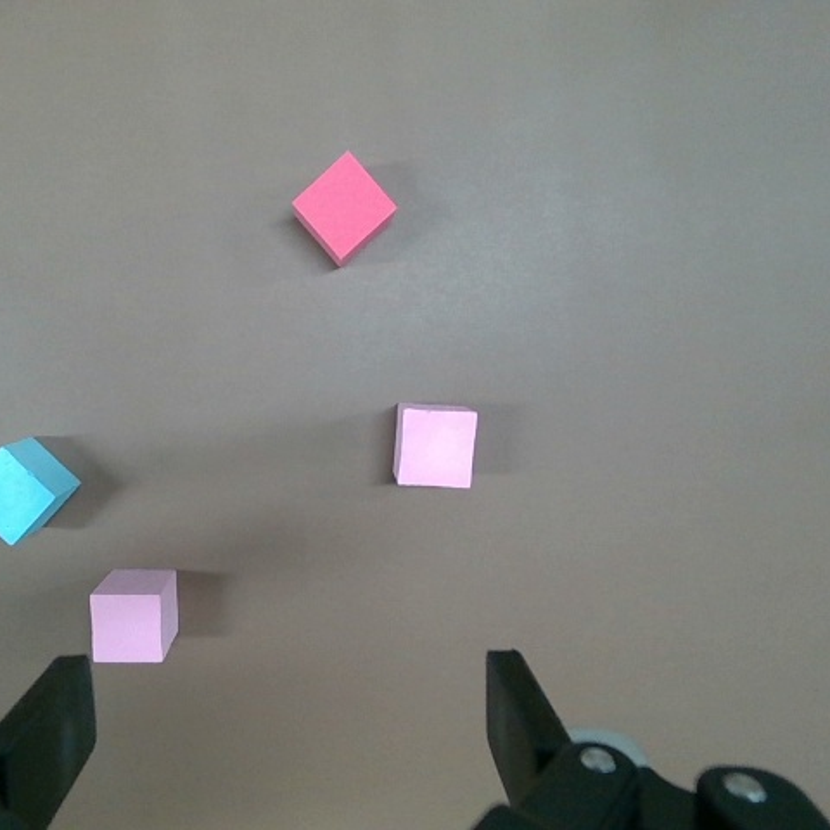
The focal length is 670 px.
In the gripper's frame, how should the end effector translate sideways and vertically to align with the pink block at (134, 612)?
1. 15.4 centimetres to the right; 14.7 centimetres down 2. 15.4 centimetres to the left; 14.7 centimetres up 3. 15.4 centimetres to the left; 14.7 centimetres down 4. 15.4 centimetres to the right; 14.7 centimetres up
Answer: 3. 15.4 centimetres to the left; 14.7 centimetres down
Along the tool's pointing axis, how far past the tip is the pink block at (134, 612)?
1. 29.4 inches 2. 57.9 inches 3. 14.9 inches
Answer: 3. 14.9 inches
